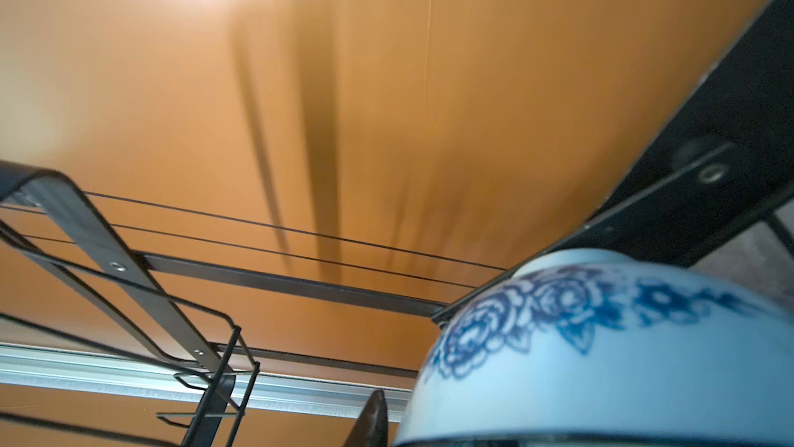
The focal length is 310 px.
<question>Shift needed to aim at the blue-white floral bowl at pixel 608,347, excluding any forward motion?
(A) right: 3 cm and down: 5 cm
(B) right: 3 cm and up: 5 cm
(C) left: 3 cm and up: 5 cm
(D) left: 3 cm and down: 5 cm</question>
<answer>B</answer>
<question>I'd like the distance from the camera to the blue-white floral bowl at pixel 608,347.
(A) 8 cm
(B) 13 cm
(C) 5 cm
(D) 3 cm</question>
<answer>C</answer>
